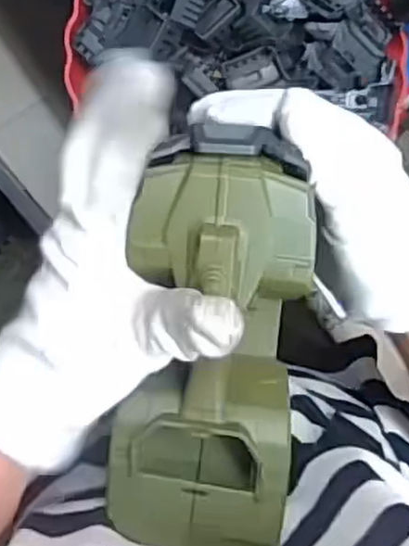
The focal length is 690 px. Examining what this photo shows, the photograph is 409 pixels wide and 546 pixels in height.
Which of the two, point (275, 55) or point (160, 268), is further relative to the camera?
point (275, 55)

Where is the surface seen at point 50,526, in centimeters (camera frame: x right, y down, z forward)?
(-7.1, 11.4, 32.4)

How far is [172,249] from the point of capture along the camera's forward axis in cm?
29.2

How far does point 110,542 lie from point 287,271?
14.2 cm

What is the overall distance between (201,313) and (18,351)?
0.094 metres

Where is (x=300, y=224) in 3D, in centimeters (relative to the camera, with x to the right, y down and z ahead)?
(3.9, -2.1, 29.2)

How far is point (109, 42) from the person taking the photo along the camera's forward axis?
480mm

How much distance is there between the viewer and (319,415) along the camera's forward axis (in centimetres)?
41.1

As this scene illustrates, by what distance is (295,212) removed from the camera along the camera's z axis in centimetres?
29.1

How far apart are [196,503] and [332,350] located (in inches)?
8.89

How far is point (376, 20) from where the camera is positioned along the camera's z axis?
49.9 cm

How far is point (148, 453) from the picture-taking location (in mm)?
336

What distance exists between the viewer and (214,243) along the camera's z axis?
28.3cm

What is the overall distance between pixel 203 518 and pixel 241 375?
63mm

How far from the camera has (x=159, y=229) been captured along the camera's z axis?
0.964 feet

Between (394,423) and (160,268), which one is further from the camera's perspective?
(394,423)

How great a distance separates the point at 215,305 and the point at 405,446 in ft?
0.736

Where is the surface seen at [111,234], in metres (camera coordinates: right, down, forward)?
(-0.040, -0.017, 0.294)

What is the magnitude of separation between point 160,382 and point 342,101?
28.5 centimetres

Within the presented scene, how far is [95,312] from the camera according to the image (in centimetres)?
29.2
